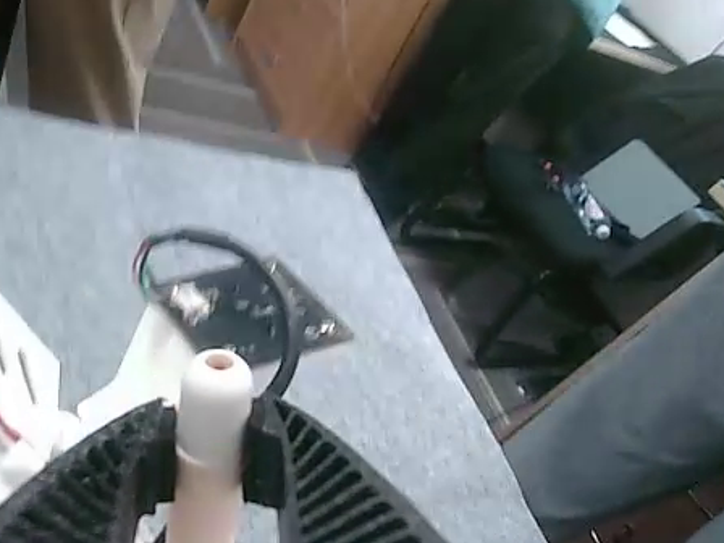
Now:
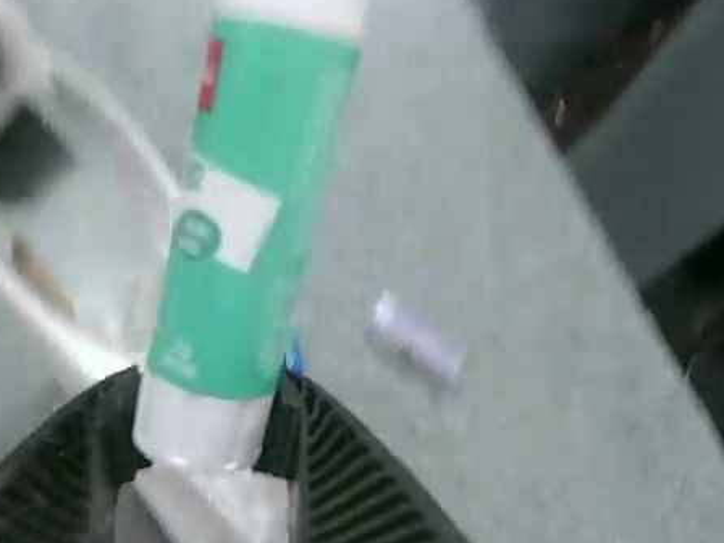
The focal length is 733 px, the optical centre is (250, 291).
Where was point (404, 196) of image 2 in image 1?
out of view
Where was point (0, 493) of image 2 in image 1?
on the gripper
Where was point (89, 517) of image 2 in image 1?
on the gripper
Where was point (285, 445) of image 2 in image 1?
on the gripper
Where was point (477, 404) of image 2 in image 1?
out of view
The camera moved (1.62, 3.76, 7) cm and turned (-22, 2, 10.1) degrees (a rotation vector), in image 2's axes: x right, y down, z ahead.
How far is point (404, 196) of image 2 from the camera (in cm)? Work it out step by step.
Match in image 1: out of view, so can't triangulate
Depth ≈ 47.5 cm
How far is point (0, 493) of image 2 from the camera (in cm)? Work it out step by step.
Match in image 1: it moves with the camera, so can't triangulate
Depth ≈ 9.8 cm
